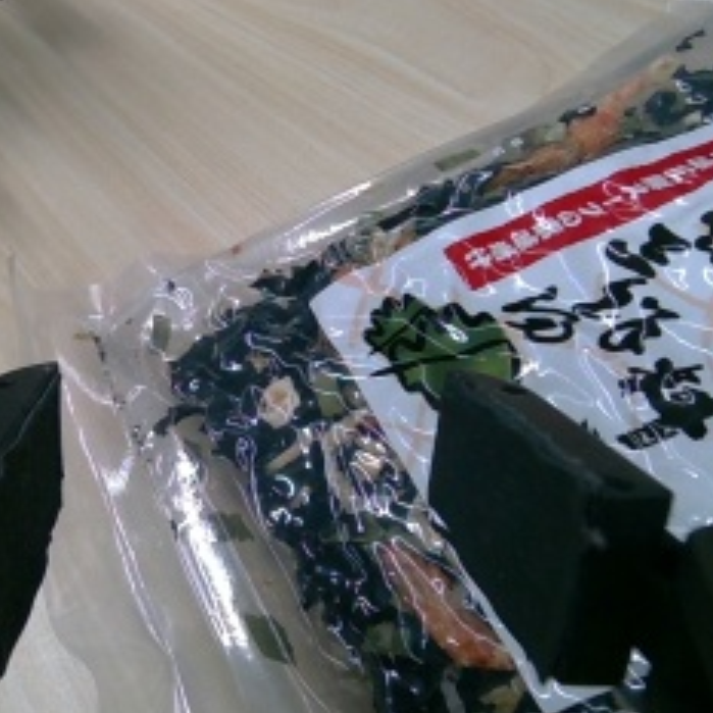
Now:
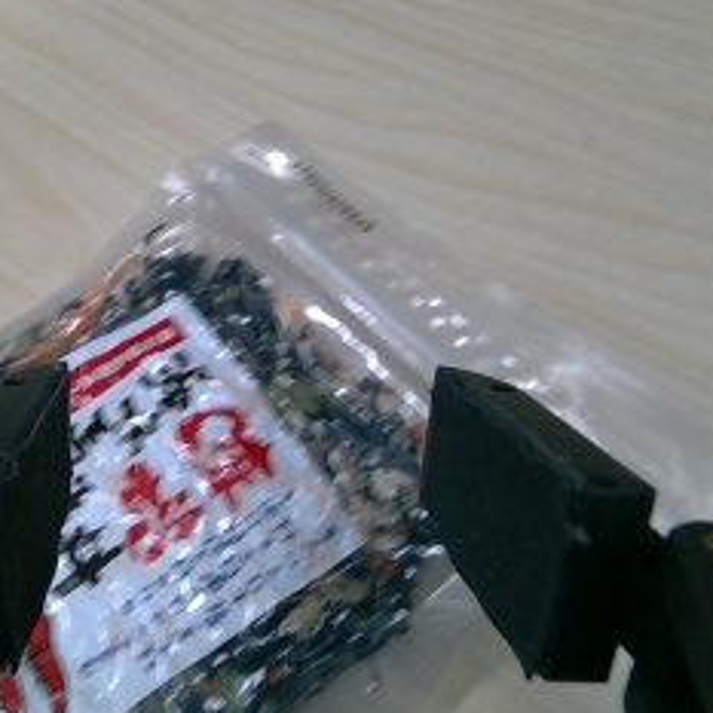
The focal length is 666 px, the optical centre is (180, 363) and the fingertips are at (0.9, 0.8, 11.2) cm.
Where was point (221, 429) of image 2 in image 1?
out of view
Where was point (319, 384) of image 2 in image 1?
out of view
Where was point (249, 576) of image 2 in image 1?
out of view
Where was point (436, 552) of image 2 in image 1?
out of view
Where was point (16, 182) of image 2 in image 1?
out of view
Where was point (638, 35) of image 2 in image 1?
out of view
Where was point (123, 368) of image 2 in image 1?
[691, 180]
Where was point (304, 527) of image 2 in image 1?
out of view
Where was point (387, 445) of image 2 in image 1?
out of view
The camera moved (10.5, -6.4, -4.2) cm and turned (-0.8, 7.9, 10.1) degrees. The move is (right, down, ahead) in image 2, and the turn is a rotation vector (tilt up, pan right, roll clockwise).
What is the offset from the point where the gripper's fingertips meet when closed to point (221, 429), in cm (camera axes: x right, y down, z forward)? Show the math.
In image 1: out of view, so can't triangulate
Estimated depth ≈ 19.2 cm
Right of the camera = (x - centre x) × depth / focal length = (221 - 180) × 19.2 / 666 = 1.2 cm
Down from the camera = (y - centre y) × depth / focal length = (429 - 363) × 19.2 / 666 = 1.9 cm
From the fingertips = (right, down, depth) - fingertips = (1.2, 1.9, 19.2) - (0.9, 0.8, 11.2) = (0.3, 1.1, 8.0) cm
Would the fingertips close on that exact spot? no
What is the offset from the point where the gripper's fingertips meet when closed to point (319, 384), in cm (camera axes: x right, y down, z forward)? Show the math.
In image 1: out of view, so can't triangulate
Estimated depth ≈ 20.0 cm
Right of the camera = (x - centre x) × depth / focal length = (319 - 180) × 20.0 / 666 = 4.2 cm
Down from the camera = (y - centre y) × depth / focal length = (384 - 363) × 20.0 / 666 = 0.6 cm
From the fingertips = (right, down, depth) - fingertips = (4.2, 0.6, 20.0) - (0.9, 0.8, 11.2) = (3.3, -0.2, 8.8) cm
Would the fingertips close on that exact spot? no
